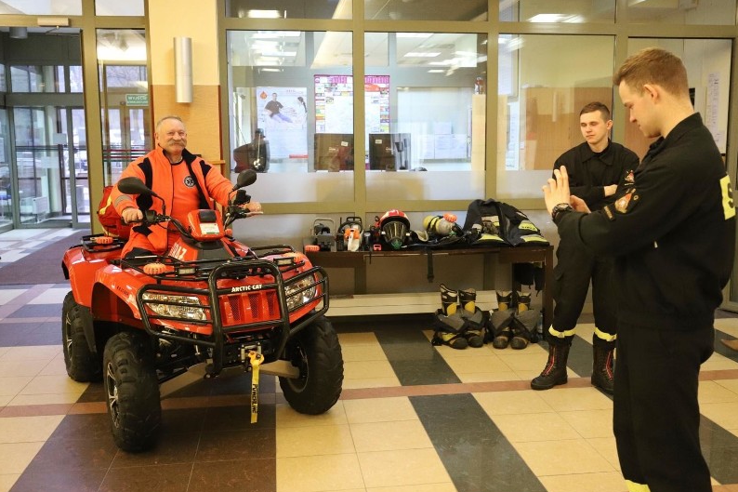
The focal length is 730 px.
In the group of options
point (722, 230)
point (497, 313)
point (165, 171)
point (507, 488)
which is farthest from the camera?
point (497, 313)

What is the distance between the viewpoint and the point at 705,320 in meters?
2.05

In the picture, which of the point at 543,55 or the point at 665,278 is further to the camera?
the point at 543,55

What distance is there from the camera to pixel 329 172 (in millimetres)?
5775

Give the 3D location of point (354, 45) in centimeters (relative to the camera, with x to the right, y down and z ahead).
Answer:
(-11, -155, 565)

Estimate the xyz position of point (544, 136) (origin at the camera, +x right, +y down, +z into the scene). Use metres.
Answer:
(1.45, -0.91, 6.01)

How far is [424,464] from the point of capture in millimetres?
3220

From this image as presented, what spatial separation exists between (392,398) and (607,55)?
11.8 feet

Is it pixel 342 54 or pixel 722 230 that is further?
pixel 342 54

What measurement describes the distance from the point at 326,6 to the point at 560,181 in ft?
12.7

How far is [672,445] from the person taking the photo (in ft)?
6.67

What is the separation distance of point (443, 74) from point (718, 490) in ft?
12.6

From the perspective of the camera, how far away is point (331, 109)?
5.74 m

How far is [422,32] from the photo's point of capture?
5.73 m

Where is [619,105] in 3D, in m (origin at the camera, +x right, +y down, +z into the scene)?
(2.06, -1.16, 5.99)

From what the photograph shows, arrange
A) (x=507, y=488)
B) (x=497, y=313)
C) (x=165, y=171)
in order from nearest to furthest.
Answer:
(x=507, y=488)
(x=165, y=171)
(x=497, y=313)

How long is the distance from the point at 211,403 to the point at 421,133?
286 centimetres

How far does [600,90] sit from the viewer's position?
602cm

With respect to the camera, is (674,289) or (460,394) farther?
(460,394)

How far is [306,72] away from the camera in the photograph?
5665 mm

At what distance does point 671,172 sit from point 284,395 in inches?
101

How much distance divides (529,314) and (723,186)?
3.34 m

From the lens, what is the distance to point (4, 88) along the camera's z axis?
12444mm
